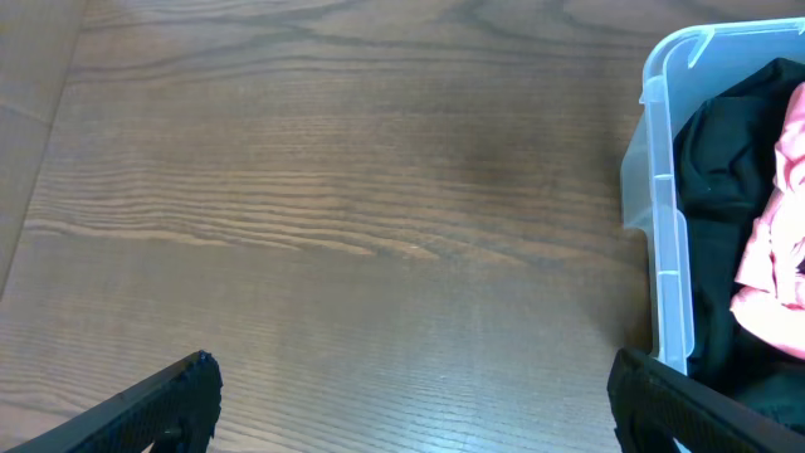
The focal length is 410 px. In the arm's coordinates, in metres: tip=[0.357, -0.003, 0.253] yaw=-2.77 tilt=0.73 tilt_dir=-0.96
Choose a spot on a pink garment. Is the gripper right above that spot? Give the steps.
Pink garment: pixel (770, 300)
Spot straight below the gripper: (469, 342)
Error right in the image ≈ 0.174 m
Error up in the image ≈ 0.027 m
Image right, in the arm's axes = (cos(yaw), sin(yaw)) = (cos(-2.77), sin(-2.77)) = (-0.932, -0.363)
Image up, in the arm's axes = (-sin(yaw), cos(yaw)) = (0.363, -0.932)
Move = error right * image right + error up * image up = 0.174 * (-0.932, -0.363) + 0.027 * (0.363, -0.932) = (-0.152, -0.088) m
New position = tip + move = (0.357, -0.003) + (-0.152, -0.088) = (0.205, -0.091) m
Length of the move = sqrt((-0.152)^2 + (-0.088)^2) = 0.176 m
Lined up (within 0.02 m)? 0.176 >= 0.02, so no
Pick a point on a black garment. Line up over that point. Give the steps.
Black garment: pixel (727, 136)
Spot straight below the gripper: (469, 342)
Error right in the image ≈ 0.168 m
Error up in the image ≈ 0.126 m
Image right, in the arm's axes = (cos(yaw), sin(yaw)) = (cos(-2.77), sin(-2.77)) = (-0.932, -0.363)
Image up, in the arm's axes = (-sin(yaw), cos(yaw)) = (0.363, -0.932)
Move = error right * image right + error up * image up = 0.168 * (-0.932, -0.363) + 0.126 * (0.363, -0.932) = (-0.111, -0.178) m
New position = tip + move = (0.357, -0.003) + (-0.111, -0.178) = (0.246, -0.181) m
Length of the move = sqrt((-0.111)^2 + (-0.178)^2) = 0.210 m
Lined up to begin with (within 0.02 m)? 0.210 >= 0.02, so no
